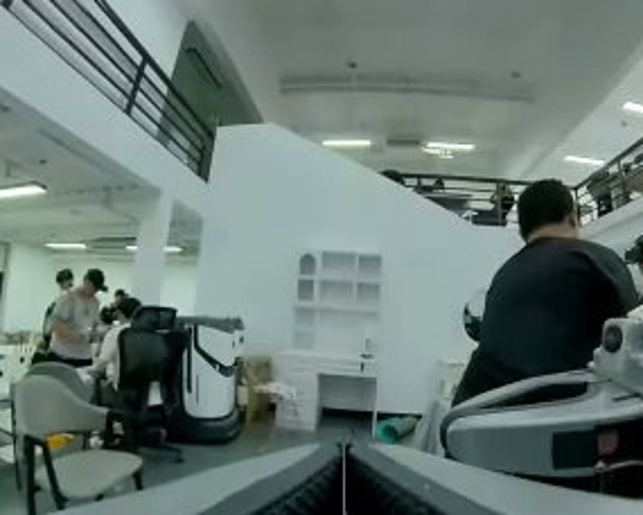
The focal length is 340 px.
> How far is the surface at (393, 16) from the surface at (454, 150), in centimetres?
about 478 cm
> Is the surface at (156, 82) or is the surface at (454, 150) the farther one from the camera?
the surface at (454, 150)
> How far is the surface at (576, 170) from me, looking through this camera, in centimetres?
about 830 cm
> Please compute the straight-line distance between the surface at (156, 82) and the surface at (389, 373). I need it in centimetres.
about 477 cm
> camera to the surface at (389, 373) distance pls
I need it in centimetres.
about 402 cm
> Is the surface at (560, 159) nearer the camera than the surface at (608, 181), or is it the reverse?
the surface at (608, 181)
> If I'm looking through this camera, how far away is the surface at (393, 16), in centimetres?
about 548 cm
